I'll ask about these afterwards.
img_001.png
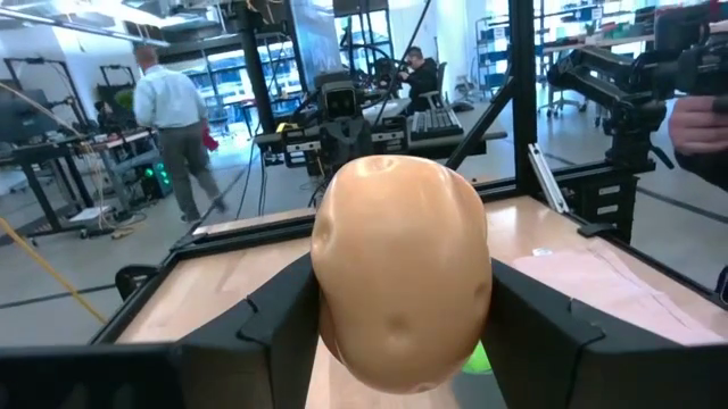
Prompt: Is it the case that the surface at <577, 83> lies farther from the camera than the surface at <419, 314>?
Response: Yep.

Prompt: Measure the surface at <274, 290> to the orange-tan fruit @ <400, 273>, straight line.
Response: 27 mm.

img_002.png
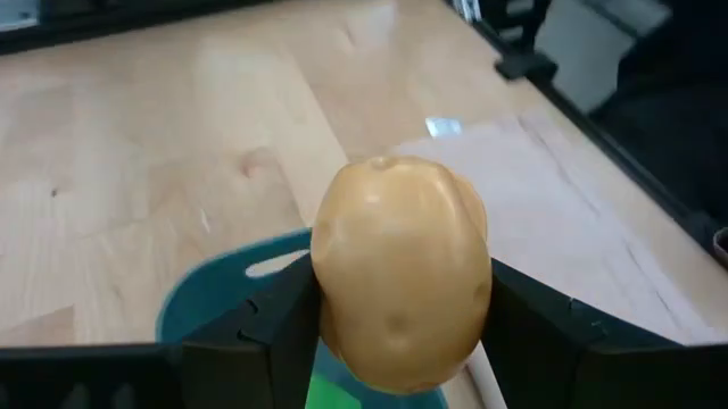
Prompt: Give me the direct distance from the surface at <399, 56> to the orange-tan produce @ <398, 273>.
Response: 319 mm.

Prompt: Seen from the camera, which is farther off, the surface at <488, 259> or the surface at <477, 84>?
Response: The surface at <477, 84>.

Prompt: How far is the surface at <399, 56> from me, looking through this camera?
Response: 352 mm.

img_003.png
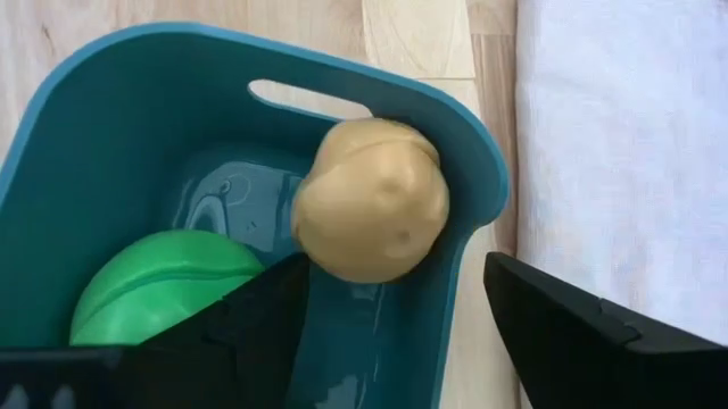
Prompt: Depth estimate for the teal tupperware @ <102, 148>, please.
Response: 91 mm.

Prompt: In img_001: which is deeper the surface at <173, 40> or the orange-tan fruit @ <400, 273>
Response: The surface at <173, 40>.

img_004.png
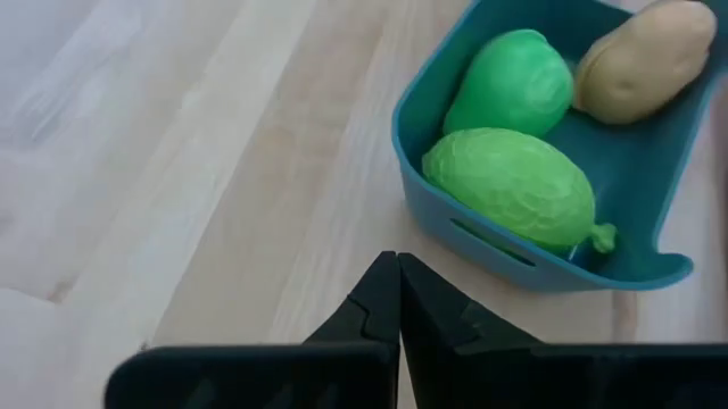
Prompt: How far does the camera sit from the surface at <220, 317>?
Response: 160 mm.

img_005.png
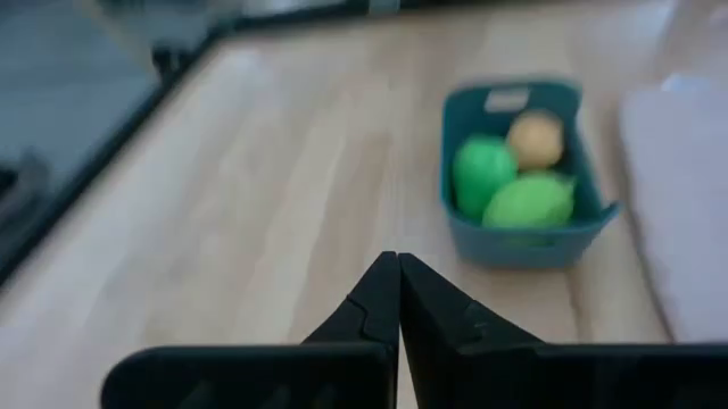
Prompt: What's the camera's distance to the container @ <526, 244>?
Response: 222 mm.

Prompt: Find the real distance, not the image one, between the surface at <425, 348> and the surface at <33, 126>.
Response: 3307 mm.

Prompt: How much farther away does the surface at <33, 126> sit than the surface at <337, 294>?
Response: 2165 mm.

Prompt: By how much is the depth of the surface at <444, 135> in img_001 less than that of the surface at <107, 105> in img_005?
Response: 1360 mm.

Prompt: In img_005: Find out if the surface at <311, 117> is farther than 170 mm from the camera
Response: Yep.

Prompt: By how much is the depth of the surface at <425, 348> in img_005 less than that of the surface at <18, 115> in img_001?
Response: 3231 mm.

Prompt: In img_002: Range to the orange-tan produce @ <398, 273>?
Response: 76 mm.

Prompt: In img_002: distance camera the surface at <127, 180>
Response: 264 mm.

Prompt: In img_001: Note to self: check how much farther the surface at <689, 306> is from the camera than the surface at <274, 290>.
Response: 309 mm.

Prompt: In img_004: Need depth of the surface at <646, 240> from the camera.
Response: 133 mm.

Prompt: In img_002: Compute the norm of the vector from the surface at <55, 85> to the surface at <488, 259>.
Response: 404 mm.

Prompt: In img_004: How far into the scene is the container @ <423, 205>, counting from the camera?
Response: 140 mm.

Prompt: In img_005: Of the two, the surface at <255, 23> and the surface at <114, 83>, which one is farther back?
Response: The surface at <114, 83>.

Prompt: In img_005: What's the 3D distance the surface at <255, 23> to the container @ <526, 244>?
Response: 605 mm.

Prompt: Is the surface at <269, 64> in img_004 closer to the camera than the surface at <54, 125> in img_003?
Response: Nope.

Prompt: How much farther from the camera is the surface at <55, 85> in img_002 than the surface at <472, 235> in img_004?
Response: 186 mm.

